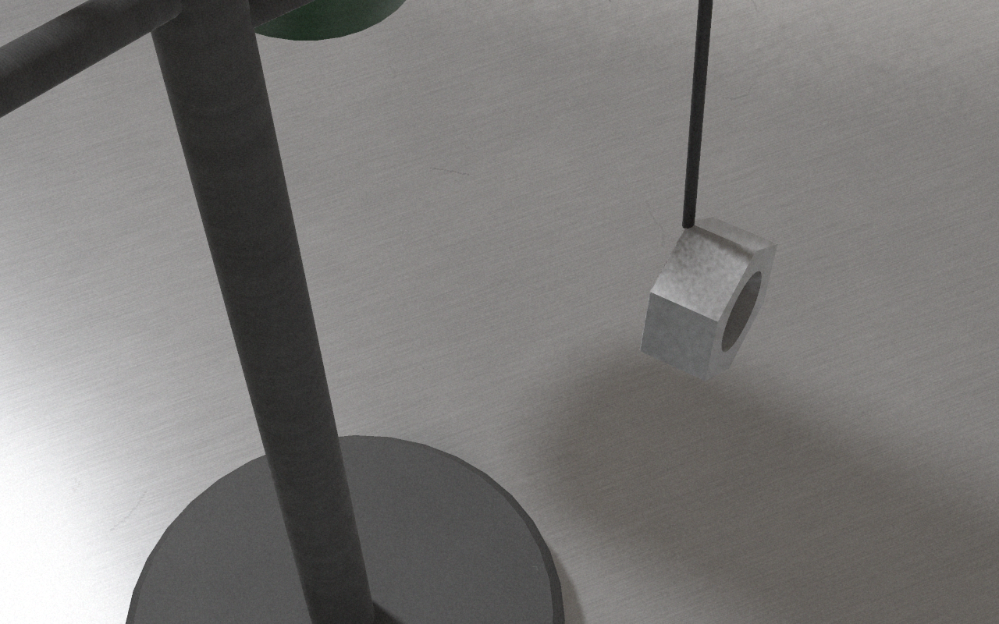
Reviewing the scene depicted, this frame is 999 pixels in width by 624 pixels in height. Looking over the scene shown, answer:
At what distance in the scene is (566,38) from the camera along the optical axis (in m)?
0.609

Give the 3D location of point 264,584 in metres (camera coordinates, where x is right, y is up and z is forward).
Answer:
(-0.063, -0.073, 0.470)

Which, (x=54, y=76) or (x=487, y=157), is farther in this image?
(x=487, y=157)

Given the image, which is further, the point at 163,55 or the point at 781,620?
the point at 781,620

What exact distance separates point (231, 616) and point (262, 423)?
0.350 ft

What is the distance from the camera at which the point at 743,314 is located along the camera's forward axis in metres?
0.411

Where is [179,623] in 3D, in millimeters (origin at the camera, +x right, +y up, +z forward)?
(-85, -83, 464)

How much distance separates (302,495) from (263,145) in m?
0.114

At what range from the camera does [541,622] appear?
18.13 inches

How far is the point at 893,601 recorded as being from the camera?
476 mm

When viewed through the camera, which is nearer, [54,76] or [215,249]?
[54,76]

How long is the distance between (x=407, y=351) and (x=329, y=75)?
0.121 meters

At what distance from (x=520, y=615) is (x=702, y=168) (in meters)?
0.178

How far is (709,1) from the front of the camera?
0.338m

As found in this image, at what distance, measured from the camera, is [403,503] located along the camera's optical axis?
1.586 feet

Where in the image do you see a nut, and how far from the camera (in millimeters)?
[707, 297], 386 millimeters

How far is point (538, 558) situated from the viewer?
0.472 m

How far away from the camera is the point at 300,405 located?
369mm
